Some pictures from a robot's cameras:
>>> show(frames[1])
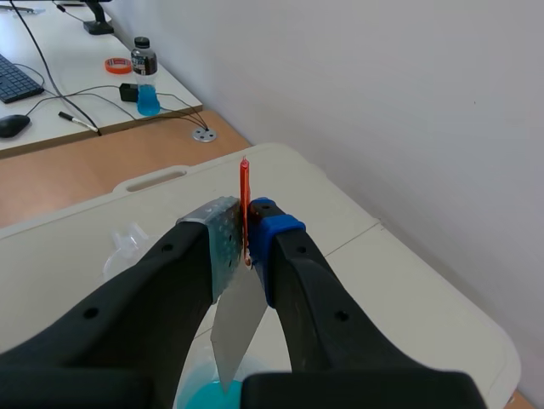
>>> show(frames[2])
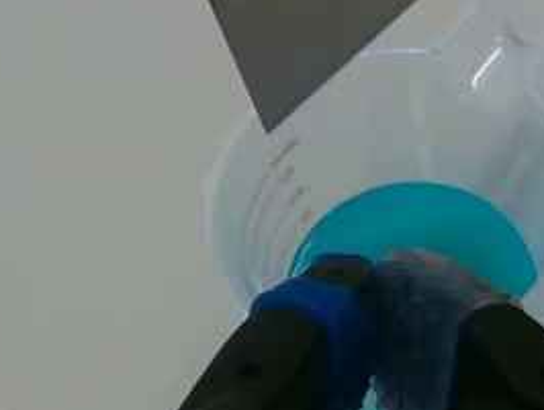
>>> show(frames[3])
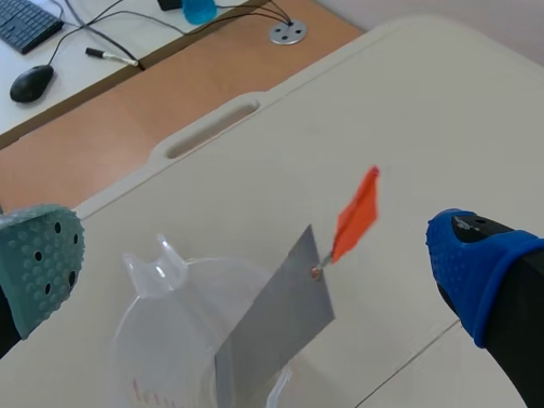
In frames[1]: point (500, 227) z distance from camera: 56 centimeters.
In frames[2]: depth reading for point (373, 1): 16 centimeters.
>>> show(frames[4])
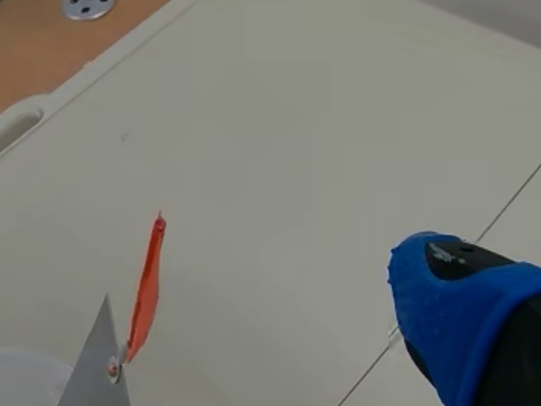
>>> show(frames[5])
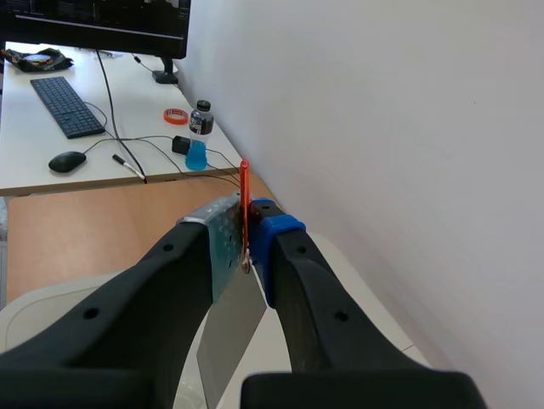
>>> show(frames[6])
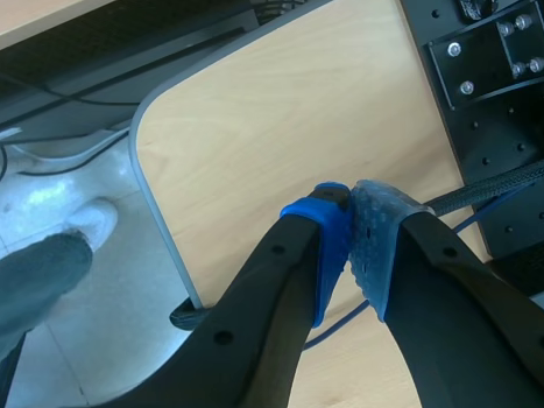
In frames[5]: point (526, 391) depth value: 54 centimeters.
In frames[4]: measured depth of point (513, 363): 9 centimeters.
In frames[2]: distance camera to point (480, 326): 10 centimeters.
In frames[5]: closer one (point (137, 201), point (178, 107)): Point (137, 201).
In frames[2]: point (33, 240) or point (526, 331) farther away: Point (33, 240).
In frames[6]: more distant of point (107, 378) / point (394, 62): Point (107, 378).
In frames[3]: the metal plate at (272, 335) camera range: 20 centimeters.
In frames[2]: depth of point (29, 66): 38 centimeters.
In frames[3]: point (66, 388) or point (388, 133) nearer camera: Point (66, 388).
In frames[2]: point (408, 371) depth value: 12 centimeters.
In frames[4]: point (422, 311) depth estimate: 10 centimeters.
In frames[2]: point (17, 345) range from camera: 30 centimeters.
